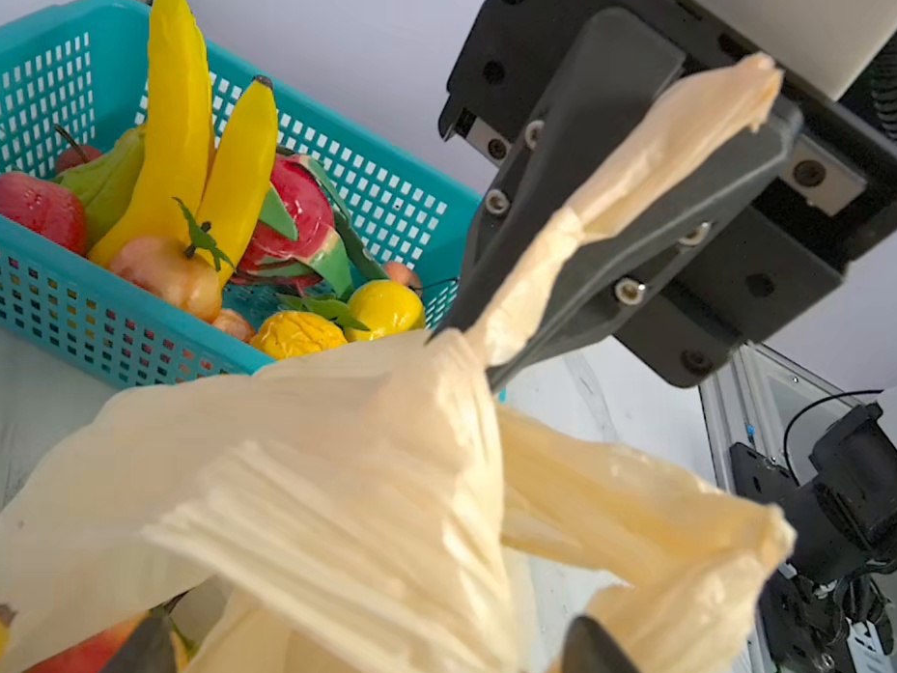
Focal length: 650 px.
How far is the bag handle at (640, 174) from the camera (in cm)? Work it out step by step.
True size ≈ 6.8 cm
Opposite edges: (467, 335), (768, 57)
Size in the image = √((768 − 467)² + (335 − 57)²) = 410 px
Distance from the camera = focal length × true size ÷ size in the image = 650 × 6.8 ÷ 410 = 10.8 cm
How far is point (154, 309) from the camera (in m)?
0.30
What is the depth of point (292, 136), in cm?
50.9
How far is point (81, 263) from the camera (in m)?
0.30
